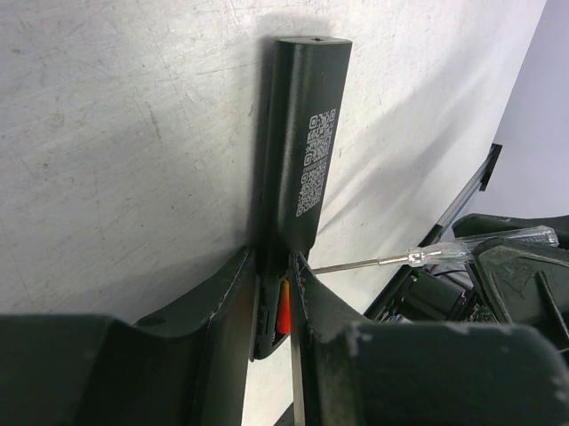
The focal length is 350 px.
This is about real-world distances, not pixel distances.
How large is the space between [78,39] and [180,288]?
8.5 centimetres

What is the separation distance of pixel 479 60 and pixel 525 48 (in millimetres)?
190

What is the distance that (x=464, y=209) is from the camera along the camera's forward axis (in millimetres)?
569

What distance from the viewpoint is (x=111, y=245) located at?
0.324 feet

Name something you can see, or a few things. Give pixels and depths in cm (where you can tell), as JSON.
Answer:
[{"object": "red battery", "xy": [284, 306]}, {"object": "remote control", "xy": [302, 133], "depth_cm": 11.8}]

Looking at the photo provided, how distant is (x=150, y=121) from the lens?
0.301ft

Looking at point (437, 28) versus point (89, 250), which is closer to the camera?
point (89, 250)

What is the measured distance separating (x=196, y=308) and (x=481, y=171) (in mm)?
580

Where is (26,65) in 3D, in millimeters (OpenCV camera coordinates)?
(-50, -30, 67)

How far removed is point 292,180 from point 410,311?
33.7 cm

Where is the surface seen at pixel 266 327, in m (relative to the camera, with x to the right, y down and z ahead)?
(-0.008, 0.052, 0.166)

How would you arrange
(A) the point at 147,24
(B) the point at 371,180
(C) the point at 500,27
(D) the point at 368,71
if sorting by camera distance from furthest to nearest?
(C) the point at 500,27 > (B) the point at 371,180 > (D) the point at 368,71 > (A) the point at 147,24

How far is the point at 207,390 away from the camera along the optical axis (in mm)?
61

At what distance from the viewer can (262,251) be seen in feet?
0.472

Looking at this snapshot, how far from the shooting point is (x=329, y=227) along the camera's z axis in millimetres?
206

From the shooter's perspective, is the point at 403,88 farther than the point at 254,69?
Yes

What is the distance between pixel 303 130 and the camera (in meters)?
0.117

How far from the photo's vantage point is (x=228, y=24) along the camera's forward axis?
97 millimetres
